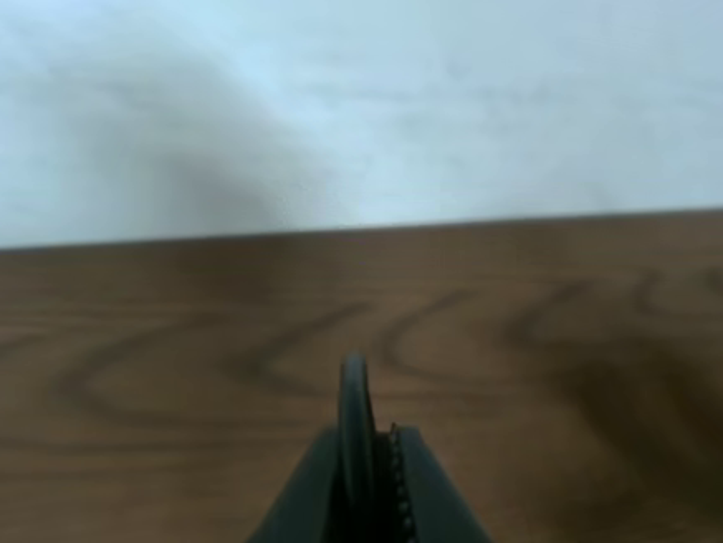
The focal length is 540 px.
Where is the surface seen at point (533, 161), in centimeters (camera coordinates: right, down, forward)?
(13.0, -8.3, 40.3)

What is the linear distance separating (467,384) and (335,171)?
178 millimetres

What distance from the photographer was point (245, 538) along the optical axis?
30.9cm

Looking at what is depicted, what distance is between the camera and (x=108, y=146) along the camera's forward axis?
30.3 cm

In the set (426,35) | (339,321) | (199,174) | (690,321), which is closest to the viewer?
(426,35)

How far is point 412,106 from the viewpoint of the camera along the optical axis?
0.326m

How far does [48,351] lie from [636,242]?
0.485 metres

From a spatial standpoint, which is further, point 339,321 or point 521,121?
point 339,321

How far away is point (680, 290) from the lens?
0.480 m

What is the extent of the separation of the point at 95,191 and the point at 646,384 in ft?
1.390

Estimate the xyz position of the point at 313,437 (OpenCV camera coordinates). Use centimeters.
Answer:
(-3.1, 10.6, 34.5)

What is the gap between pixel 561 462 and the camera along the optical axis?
0.374 meters

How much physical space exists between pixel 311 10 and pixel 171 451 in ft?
0.845

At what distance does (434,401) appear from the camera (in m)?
0.376

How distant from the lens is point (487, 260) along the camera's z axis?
0.448 metres

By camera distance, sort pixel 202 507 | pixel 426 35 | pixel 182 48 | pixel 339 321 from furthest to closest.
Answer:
pixel 339 321, pixel 202 507, pixel 426 35, pixel 182 48

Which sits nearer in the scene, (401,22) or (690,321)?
(401,22)

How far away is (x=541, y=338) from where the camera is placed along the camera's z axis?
42.1cm

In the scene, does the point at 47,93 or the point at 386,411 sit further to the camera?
the point at 386,411

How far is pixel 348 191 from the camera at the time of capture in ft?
1.268

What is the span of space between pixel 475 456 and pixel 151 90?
29.9 cm

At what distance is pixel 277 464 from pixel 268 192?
17.7 centimetres

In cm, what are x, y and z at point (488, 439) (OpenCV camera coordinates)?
(8.8, 11.6, 37.1)
